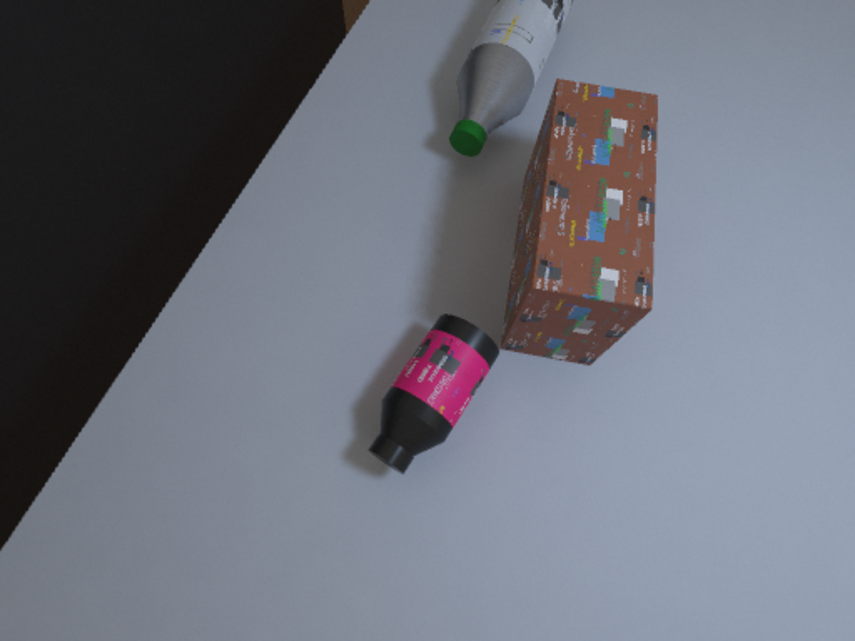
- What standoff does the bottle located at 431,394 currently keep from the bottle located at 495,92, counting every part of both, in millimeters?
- Approx. 159 mm
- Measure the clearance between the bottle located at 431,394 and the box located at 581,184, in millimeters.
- Approx. 14 mm
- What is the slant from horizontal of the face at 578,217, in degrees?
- Approx. 0 deg
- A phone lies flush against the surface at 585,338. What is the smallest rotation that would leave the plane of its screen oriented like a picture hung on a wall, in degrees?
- Approx. 0 deg
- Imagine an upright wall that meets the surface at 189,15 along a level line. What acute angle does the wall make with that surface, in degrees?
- Approx. 0 deg
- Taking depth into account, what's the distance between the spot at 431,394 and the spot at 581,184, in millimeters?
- Approx. 170 mm
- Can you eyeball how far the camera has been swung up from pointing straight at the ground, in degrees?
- Approx. 22 deg
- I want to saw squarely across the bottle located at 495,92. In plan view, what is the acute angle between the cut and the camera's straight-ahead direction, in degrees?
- Approx. 67 deg
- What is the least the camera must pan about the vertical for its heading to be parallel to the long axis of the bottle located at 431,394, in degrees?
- Approx. 28 deg
